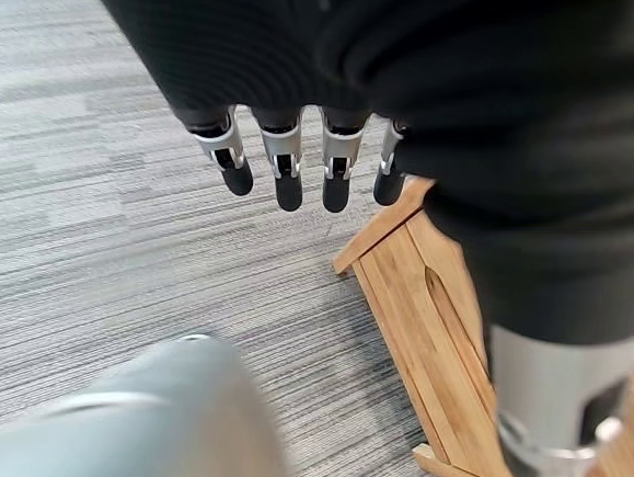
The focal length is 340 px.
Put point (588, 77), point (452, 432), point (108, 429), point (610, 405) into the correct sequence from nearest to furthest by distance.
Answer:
1. point (588, 77)
2. point (610, 405)
3. point (108, 429)
4. point (452, 432)

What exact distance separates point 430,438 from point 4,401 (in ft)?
2.082

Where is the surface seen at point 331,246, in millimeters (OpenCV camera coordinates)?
(27, 15, 663)

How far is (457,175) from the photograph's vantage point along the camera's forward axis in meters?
0.063

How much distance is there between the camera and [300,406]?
1.770 feet

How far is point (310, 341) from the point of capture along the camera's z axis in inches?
22.65

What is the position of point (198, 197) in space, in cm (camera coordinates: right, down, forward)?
(-22.5, -7.7, 65.3)

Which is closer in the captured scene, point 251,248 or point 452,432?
point 452,432

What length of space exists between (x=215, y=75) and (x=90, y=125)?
2.456 ft

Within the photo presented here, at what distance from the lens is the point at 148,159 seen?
0.668 m

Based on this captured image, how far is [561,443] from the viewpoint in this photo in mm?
79

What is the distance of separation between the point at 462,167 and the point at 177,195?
0.658m

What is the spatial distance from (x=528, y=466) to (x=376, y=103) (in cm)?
9.4

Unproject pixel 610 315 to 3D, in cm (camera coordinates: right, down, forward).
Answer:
(5.4, 1.4, 6.2)

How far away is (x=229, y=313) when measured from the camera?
579mm

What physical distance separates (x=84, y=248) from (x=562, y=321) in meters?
0.677

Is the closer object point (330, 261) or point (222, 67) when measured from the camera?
point (222, 67)

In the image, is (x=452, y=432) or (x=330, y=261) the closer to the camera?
(x=452, y=432)

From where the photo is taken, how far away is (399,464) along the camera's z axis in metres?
0.541

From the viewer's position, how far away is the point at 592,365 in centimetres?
6.8

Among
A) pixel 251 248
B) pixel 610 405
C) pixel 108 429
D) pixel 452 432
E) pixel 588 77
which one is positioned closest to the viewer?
pixel 588 77

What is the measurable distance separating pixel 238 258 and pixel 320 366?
0.783 feet

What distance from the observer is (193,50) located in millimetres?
74
